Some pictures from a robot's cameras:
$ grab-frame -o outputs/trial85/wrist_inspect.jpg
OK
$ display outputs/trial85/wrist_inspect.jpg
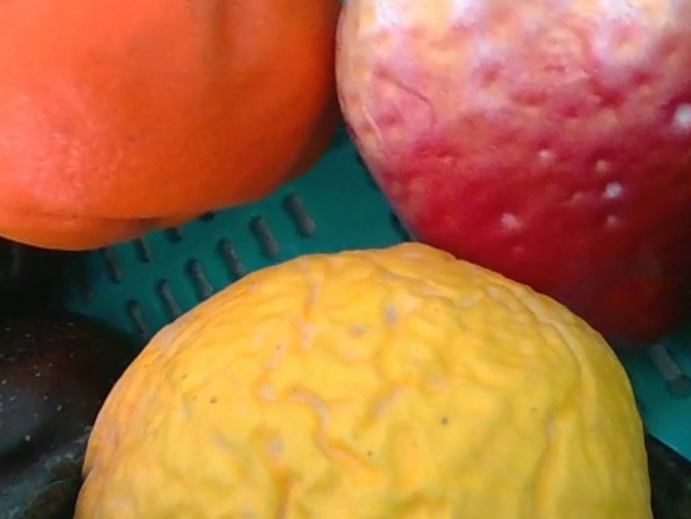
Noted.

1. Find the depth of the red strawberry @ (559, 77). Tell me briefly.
7.3 centimeters, roughly.
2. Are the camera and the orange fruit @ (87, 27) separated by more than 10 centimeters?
No
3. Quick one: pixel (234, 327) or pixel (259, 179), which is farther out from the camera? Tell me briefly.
Pixel (259, 179) is the more distant one.
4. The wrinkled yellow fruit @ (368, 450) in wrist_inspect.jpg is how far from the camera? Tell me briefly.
Around 6.3 centimeters.
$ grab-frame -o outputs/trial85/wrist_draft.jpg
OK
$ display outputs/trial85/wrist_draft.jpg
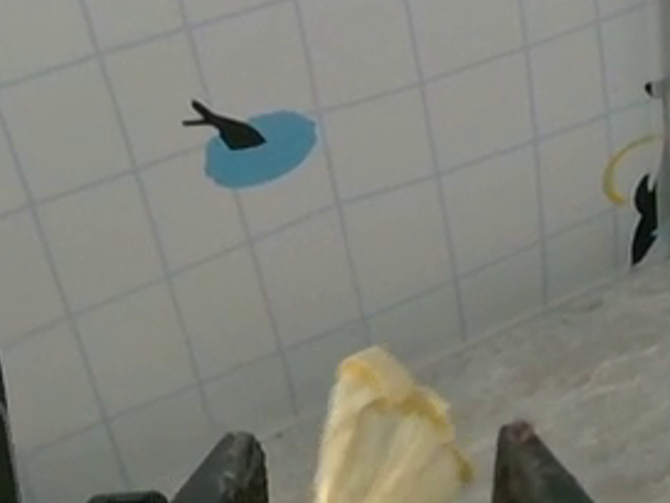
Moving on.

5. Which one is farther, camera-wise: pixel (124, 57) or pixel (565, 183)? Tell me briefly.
The more distant is pixel (565, 183).
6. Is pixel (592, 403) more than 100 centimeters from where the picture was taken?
No
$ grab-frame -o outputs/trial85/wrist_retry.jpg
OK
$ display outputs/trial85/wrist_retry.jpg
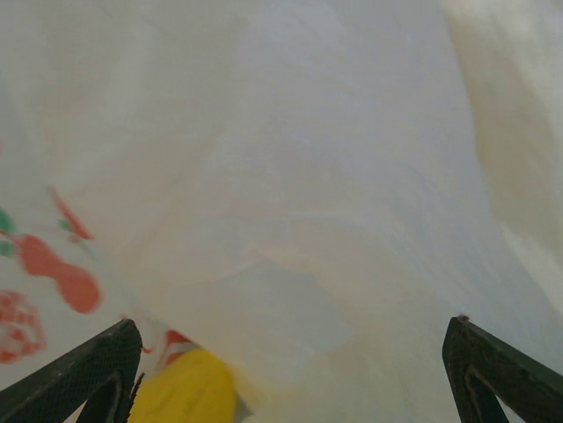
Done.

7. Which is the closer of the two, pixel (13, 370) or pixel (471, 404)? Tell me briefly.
Pixel (471, 404) is closest.
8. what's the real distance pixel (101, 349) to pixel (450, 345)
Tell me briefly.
Looks like 8.8 centimeters.
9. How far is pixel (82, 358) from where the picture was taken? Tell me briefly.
7.2 centimeters.
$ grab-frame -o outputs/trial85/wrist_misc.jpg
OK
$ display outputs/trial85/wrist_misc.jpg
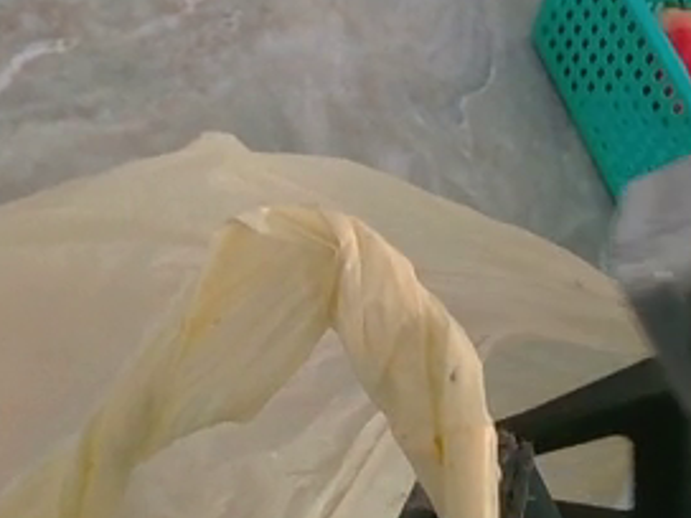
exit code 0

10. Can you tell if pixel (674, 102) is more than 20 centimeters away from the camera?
Yes
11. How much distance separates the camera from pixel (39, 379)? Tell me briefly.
Looks like 19.6 centimeters.
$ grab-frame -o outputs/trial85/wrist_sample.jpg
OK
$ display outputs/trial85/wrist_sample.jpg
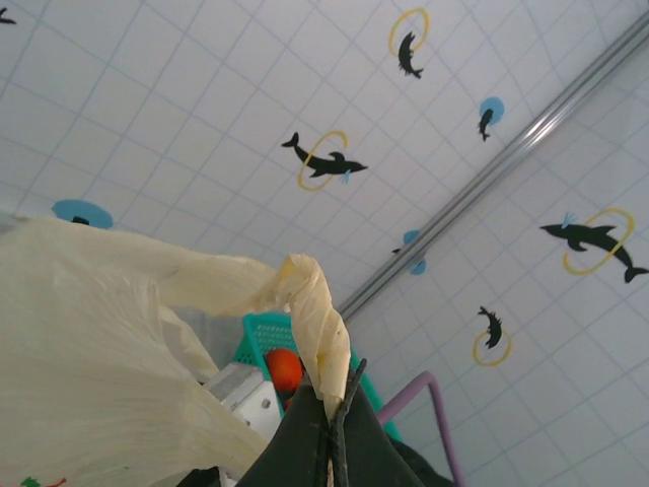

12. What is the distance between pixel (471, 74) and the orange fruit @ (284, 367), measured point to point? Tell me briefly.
Around 61.9 centimeters, point to point.
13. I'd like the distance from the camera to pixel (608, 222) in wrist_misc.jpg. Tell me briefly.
Looks like 55.6 centimeters.
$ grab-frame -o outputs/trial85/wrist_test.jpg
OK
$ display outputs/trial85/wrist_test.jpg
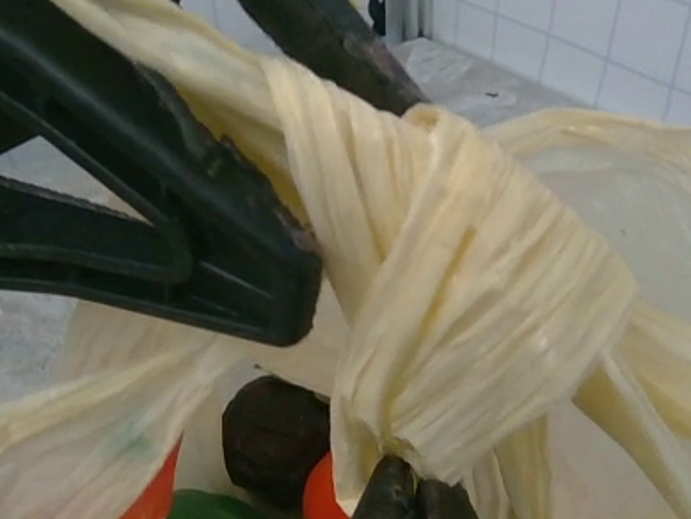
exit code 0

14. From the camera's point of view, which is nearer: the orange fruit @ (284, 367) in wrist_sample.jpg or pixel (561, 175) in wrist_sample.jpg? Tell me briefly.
The orange fruit @ (284, 367) in wrist_sample.jpg, I think.
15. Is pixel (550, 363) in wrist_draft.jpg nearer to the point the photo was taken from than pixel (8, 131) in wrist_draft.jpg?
No
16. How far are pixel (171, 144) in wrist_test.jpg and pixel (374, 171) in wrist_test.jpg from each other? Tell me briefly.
Around 2.6 centimeters.
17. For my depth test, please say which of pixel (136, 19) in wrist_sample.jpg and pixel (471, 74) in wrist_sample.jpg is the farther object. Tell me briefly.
Pixel (471, 74) in wrist_sample.jpg is further.
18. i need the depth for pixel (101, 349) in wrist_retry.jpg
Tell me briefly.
It's 7.7 centimeters away.
